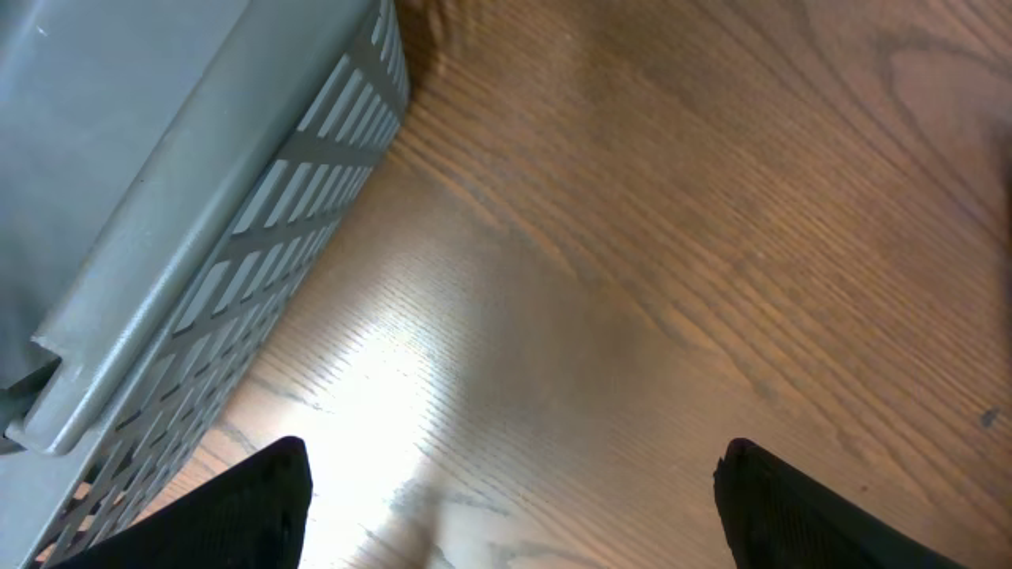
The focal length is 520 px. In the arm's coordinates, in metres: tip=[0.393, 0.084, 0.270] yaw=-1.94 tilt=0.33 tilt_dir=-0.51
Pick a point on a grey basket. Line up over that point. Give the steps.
Grey basket: at (275, 141)
Where the gripper would land: (489, 279)
Gap right in the image ~ -0.051 m
Gap up in the image ~ 0.062 m
Image right, in the arm's axes = (cos(yaw), sin(yaw)) = (cos(-1.94), sin(-1.94)) = (-0.361, -0.933)
Image up, in the arm's axes = (-sin(yaw), cos(yaw)) = (0.933, -0.361)
Move = gap right * image right + gap up * image up = -0.051 * (-0.361, -0.933) + 0.062 * (0.933, -0.361) = (0.076, 0.025) m
New position = tip + move = (0.393, 0.084) + (0.076, 0.025) = (0.469, 0.109) m
Distance to move = sqrt(0.076**2 + 0.025**2) = 0.080 m
Already lined up (within 0.02 m)? 0.080 >= 0.02, so no
